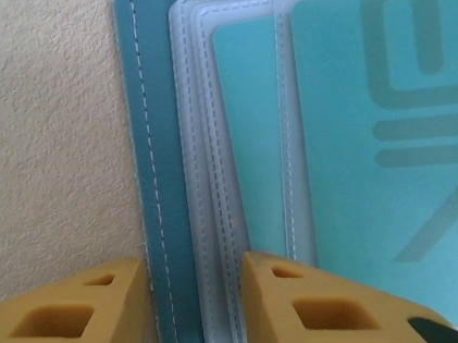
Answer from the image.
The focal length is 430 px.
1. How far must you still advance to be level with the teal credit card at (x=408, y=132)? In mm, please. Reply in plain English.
For the fingertips to be even with the teal credit card at (x=408, y=132), the arm must advance 19 millimetres.
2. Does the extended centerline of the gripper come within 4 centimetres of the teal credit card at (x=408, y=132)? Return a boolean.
False
